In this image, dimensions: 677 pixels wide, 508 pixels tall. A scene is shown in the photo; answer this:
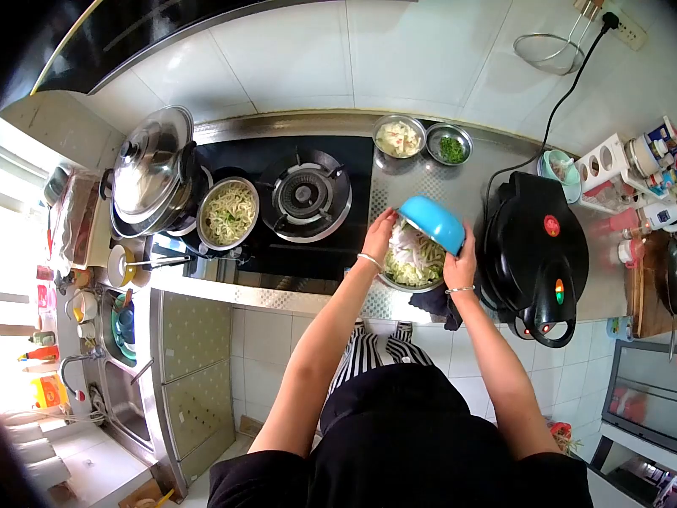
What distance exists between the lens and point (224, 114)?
694mm

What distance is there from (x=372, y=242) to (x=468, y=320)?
227mm

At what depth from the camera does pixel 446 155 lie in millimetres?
643

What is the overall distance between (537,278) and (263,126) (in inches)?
34.36

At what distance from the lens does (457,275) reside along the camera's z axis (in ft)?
1.484

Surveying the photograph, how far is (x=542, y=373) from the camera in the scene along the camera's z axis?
1163 millimetres

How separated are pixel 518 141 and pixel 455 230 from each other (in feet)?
1.616

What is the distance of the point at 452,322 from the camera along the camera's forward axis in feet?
1.886

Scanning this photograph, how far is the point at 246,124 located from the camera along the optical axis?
0.730 meters

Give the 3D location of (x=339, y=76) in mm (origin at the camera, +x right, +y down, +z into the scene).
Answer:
(-9, -437, 535)

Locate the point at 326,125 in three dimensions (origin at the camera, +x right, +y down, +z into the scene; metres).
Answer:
(-0.042, -0.385, 0.713)

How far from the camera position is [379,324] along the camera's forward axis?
4.319ft

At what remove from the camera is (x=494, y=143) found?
0.639m

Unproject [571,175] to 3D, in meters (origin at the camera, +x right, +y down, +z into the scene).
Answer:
(0.720, -0.258, 0.541)

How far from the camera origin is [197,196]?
671 millimetres
